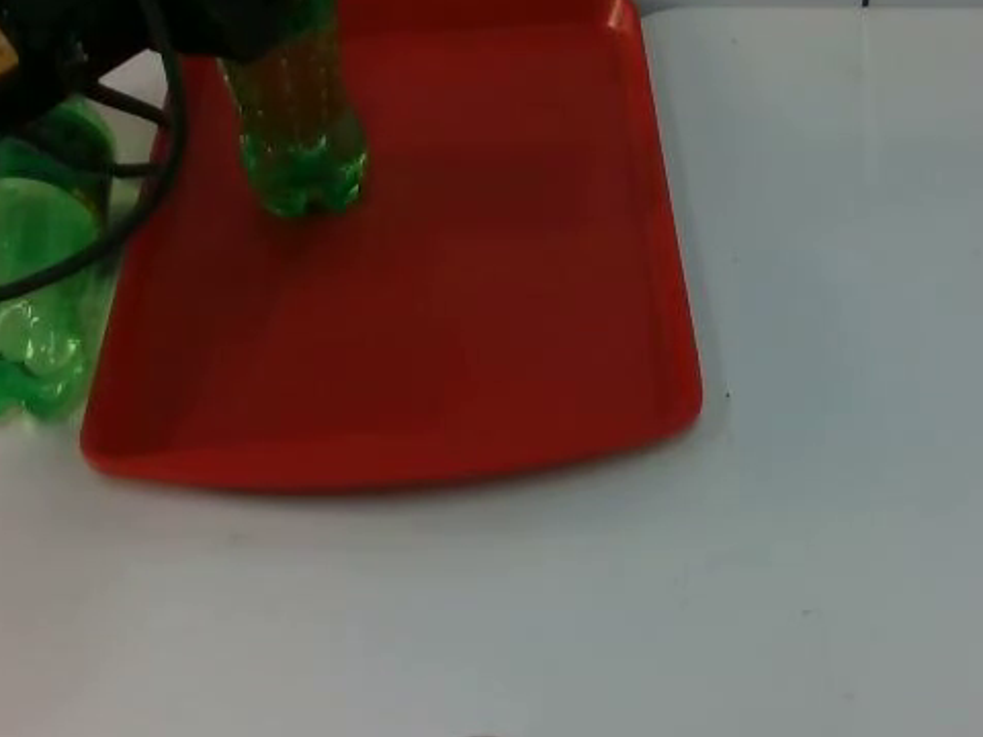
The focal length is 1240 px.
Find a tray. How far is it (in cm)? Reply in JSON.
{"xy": [472, 263], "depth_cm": 58.5}
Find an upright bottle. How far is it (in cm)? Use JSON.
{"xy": [293, 109], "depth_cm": 56.4}
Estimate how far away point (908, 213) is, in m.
0.600
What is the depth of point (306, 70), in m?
0.550
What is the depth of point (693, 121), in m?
0.657
